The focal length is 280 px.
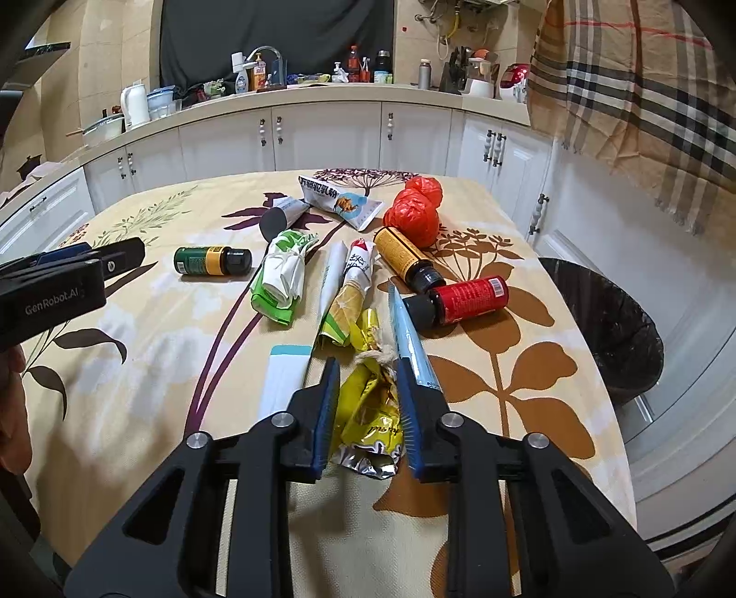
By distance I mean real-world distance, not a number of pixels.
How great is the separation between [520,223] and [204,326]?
828 mm

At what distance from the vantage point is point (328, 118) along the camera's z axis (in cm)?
94.8

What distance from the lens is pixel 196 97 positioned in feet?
3.731

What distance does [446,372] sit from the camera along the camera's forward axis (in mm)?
146

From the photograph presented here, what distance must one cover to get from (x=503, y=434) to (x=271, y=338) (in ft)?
0.458

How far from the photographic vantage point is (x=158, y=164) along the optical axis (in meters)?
0.924

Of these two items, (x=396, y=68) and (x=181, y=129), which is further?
(x=396, y=68)

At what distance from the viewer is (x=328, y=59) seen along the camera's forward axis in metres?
1.182

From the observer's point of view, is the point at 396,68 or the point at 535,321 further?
the point at 396,68

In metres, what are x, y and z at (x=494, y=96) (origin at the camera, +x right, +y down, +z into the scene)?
(0.599, -0.961, 1.015)

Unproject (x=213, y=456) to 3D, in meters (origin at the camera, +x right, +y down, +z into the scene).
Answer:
(-0.044, 0.045, 0.061)

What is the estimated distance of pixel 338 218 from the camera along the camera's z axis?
286 millimetres

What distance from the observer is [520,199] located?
0.709 metres

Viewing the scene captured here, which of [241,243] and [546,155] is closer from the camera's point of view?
[241,243]

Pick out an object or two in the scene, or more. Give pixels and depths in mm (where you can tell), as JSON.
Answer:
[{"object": "black-lined bin", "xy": [617, 331]}, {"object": "crumpled yellow foil wrapper", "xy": [368, 414], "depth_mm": 115}, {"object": "white sachet", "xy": [341, 200], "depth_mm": 268}]

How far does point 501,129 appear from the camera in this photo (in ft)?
2.417

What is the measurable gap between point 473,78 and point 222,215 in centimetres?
134.8

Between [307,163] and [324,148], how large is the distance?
9.4cm
